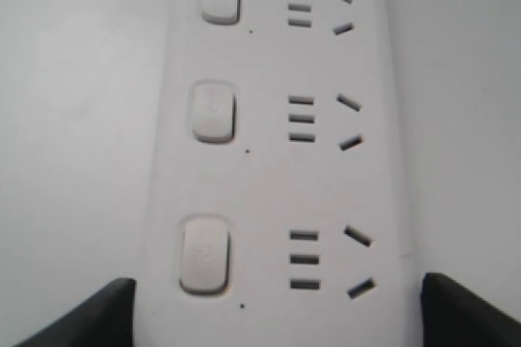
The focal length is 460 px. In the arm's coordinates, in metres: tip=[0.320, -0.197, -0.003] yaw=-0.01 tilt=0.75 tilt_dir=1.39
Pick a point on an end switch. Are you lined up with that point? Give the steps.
End switch: pixel (206, 253)
Where the gripper would land if it went straight down: (280, 328)
Gap right in the picture: about -0.020 m
Gap up in the picture: about 0.016 m
Picture right, in the arm's axes = (cos(yaw), sin(yaw)) = (cos(-0.01), sin(-0.01)) = (1.000, -0.010)
Picture up, in the arm's axes = (-sin(yaw), cos(yaw)) = (0.010, 1.000)
Move = gap right * picture right + gap up * picture up = -0.020 * (1.000, -0.010) + 0.016 * (0.010, 1.000) = (-0.020, 0.016) m
Target = tip + move = (0.320, -0.197) + (-0.020, 0.016) = (0.300, -0.181) m
Length of the move = sqrt((-0.020)^2 + 0.016^2) = 0.026 m
Lined up (within 0.02 m)? 0.026 >= 0.02, so no
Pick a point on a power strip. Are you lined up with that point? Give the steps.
Power strip: pixel (276, 187)
Where the gripper would land if it went straight down: (280, 328)
Gap right in the picture: about -0.003 m
Gap up in the picture: about 0.034 m
Picture right, in the arm's axes = (cos(yaw), sin(yaw)) = (cos(-0.01), sin(-0.01)) = (1.000, -0.010)
Picture up, in the arm's axes = (-sin(yaw), cos(yaw)) = (0.010, 1.000)
Move = gap right * picture right + gap up * picture up = -0.003 * (1.000, -0.010) + 0.034 * (0.010, 1.000) = (-0.003, 0.034) m
Target = tip + move = (0.320, -0.197) + (-0.003, 0.034) = (0.317, -0.163) m
Length of the move = sqrt((-0.003)^2 + 0.034^2) = 0.034 m
Lined up (within 0.02 m)? 0.034 >= 0.02, so no
